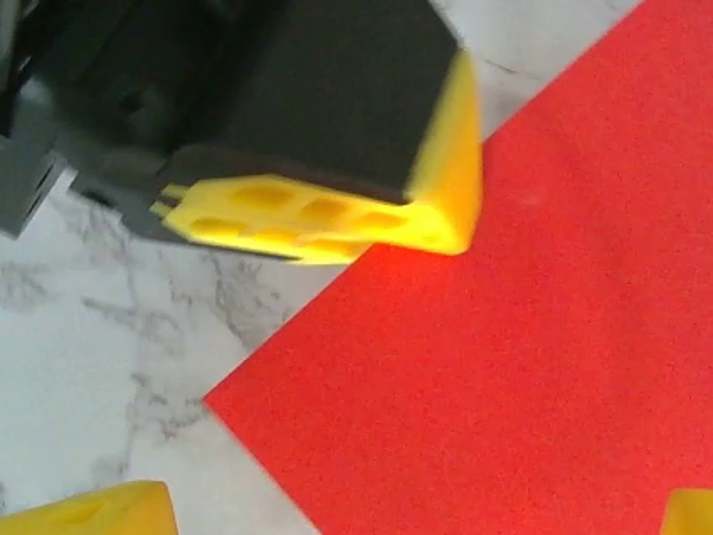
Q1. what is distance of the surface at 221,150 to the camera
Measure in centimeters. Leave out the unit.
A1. 9.4

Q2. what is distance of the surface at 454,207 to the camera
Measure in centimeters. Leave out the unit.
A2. 12.7

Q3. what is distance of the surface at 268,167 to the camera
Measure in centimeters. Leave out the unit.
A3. 9.8

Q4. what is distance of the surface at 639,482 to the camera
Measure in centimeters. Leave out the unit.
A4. 14.5

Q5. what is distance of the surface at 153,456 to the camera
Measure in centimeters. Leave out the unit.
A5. 16.6

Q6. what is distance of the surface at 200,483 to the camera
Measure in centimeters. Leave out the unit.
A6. 16.1

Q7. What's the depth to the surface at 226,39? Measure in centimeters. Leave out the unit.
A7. 10.6

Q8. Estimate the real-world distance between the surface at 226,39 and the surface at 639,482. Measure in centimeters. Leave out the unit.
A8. 12.6

